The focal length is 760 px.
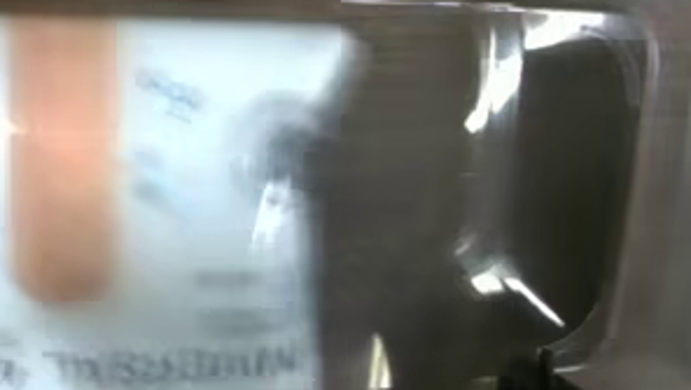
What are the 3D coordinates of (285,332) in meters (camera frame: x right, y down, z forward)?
(-0.013, 0.028, 0.156)

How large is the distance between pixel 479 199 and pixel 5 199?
13.5 cm

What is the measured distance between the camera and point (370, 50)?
199 millimetres

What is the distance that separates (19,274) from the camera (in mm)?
134

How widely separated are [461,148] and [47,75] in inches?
4.83

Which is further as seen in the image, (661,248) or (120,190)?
(661,248)

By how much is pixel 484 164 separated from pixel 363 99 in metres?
0.04

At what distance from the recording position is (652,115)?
0.784 ft

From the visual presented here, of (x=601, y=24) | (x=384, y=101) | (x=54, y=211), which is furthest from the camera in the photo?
(x=601, y=24)

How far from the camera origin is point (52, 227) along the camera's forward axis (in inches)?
5.26

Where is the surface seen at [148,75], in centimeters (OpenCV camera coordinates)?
(-3.6, -2.2, 13.4)

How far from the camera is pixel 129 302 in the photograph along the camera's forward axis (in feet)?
0.47

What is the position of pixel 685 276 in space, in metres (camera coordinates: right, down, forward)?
(0.099, 0.023, 0.253)

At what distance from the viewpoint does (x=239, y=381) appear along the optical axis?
0.15 m

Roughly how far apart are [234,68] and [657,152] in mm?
151

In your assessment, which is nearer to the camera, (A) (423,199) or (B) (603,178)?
(A) (423,199)

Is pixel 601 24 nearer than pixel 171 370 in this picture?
No

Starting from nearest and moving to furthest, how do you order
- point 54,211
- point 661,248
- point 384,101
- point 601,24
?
1. point 54,211
2. point 384,101
3. point 601,24
4. point 661,248

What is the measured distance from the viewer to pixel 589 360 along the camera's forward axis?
254 mm

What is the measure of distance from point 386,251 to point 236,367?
7.3 centimetres

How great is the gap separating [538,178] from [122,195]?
0.13 m

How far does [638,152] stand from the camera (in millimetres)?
240

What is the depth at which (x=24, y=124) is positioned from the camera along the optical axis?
5.01 inches
